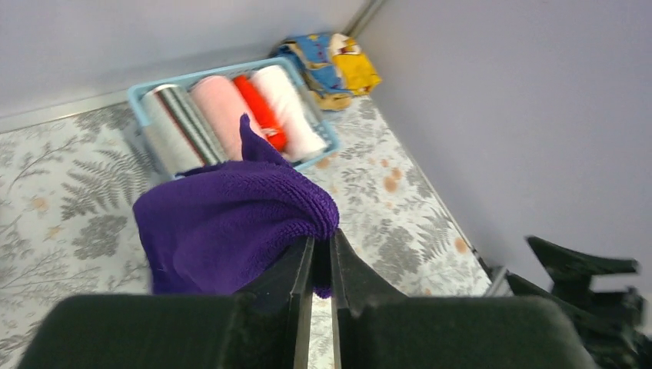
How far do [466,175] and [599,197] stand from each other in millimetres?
264

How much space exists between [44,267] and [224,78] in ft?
1.164

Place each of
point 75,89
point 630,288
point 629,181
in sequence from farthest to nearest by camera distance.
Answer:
point 629,181 → point 75,89 → point 630,288

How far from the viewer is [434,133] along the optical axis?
831 millimetres

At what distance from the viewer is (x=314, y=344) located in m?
0.551

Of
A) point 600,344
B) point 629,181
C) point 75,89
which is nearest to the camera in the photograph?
point 600,344

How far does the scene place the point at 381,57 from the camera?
0.841 m

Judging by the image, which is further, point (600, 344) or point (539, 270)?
point (539, 270)

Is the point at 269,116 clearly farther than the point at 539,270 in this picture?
No

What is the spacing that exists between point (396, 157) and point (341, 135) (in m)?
0.165

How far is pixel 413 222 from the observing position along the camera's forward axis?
780 millimetres

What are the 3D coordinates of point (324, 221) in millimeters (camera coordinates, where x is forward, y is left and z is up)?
(128, 1, -13)

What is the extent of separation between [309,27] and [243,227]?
700 mm

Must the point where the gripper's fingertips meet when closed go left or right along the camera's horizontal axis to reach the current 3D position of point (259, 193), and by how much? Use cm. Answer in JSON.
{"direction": "left", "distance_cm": 2.4}

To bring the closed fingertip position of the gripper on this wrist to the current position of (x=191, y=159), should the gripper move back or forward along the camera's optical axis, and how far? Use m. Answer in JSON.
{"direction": "forward", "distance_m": 0.312}

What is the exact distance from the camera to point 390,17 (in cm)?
78.3

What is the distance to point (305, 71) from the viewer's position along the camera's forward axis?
689mm

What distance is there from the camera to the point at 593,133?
616mm

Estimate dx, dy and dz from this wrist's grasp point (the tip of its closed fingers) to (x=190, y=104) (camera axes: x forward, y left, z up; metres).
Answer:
(0.343, 0.202, 0.143)

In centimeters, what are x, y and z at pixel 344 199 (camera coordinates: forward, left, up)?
(69.3, -3.5, -2.5)

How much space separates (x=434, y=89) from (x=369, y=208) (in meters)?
0.329

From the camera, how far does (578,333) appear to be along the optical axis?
0.391 metres

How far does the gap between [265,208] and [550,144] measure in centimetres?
72.9

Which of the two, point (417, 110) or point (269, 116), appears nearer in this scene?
point (269, 116)

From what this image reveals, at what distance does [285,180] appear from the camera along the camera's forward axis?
5.11 inches

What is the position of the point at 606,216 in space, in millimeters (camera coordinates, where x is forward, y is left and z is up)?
(657, -560, -58)

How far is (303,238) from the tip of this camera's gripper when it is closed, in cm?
2.8
